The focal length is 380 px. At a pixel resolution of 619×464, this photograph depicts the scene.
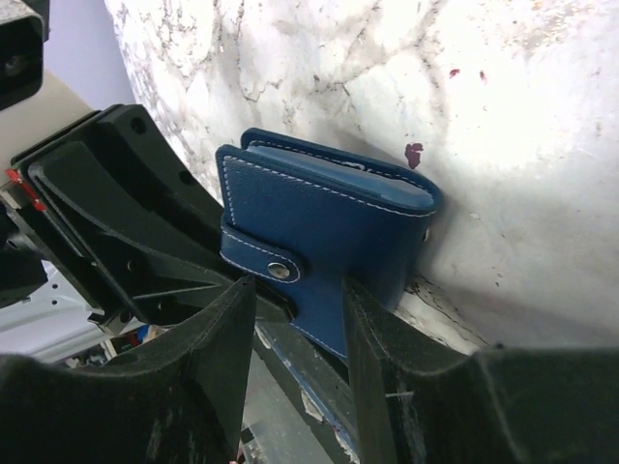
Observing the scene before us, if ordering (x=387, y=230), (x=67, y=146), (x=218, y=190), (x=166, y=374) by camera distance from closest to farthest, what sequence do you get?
(x=166, y=374) → (x=387, y=230) → (x=67, y=146) → (x=218, y=190)

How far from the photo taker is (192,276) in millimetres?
180

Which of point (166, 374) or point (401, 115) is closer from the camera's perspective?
point (166, 374)

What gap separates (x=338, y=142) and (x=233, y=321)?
0.090 meters

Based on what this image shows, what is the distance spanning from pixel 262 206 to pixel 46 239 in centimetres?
10.5

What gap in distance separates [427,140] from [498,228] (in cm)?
3.5

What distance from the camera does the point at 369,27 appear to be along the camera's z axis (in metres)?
0.124

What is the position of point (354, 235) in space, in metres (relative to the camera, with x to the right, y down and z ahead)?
(0.014, 0.000, 0.128)

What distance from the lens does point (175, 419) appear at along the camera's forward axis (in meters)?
0.064

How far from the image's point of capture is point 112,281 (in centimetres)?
18.0

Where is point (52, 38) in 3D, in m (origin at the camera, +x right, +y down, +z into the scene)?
(-0.418, -0.316, 0.602)

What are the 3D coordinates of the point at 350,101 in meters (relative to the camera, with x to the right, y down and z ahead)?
(0.015, -0.052, 0.146)

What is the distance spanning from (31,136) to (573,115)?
194 millimetres

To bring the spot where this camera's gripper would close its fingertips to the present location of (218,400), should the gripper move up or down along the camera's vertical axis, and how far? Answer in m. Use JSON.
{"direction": "down", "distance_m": 0.021}

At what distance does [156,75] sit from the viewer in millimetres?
435

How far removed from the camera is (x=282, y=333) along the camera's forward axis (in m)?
0.344

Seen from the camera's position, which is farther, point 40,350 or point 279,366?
point 40,350

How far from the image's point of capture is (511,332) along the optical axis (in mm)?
116

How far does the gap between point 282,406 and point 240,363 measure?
356 mm

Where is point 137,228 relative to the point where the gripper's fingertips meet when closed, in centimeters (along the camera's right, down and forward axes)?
(-7.0, -2.2, 1.5)

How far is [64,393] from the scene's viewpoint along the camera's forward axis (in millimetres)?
41

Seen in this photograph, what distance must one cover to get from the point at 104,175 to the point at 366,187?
11.2 centimetres

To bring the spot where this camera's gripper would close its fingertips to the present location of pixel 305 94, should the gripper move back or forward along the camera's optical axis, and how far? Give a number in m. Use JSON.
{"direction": "forward", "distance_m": 0.023}

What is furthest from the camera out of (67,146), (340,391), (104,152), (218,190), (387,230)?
(218,190)

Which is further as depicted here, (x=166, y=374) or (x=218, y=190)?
(x=218, y=190)

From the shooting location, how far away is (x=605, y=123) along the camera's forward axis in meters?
0.077

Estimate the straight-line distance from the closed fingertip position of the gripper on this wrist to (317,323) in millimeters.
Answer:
37
